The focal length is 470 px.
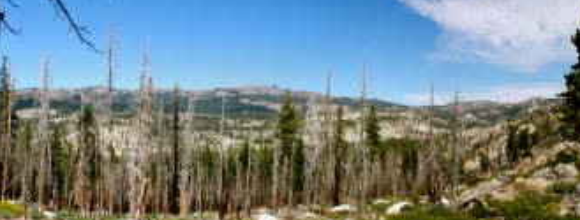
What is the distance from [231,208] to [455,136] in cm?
3196

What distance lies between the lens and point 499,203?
14.4 meters

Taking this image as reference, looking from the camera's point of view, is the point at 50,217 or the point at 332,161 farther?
the point at 332,161

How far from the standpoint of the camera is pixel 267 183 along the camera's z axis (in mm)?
71607

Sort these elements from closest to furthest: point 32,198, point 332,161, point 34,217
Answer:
point 34,217
point 332,161
point 32,198

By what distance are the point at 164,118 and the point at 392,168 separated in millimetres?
37912

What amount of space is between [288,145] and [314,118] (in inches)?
396

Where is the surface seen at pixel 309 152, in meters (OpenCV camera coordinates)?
(2.40, 4.97, 54.17)

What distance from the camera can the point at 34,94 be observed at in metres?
42.0

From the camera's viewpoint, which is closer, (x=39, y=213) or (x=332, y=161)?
(x=39, y=213)

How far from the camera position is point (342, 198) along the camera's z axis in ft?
205

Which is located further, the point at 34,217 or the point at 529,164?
the point at 529,164

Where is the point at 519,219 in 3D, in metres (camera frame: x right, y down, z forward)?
(6.06, 2.88, 11.76)

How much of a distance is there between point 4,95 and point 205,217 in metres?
22.4

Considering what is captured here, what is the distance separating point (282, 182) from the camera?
193ft

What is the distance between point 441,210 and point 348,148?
54.6m

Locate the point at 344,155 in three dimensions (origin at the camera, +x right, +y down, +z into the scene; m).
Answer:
(8.28, 6.86, 68.76)

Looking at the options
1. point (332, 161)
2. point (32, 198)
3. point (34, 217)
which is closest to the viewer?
point (34, 217)

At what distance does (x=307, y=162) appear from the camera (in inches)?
2305

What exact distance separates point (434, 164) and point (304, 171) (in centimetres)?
2573

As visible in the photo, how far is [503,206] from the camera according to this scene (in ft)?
44.3

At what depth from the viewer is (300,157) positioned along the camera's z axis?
64.3 meters

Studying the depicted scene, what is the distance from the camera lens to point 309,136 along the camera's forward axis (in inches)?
2187
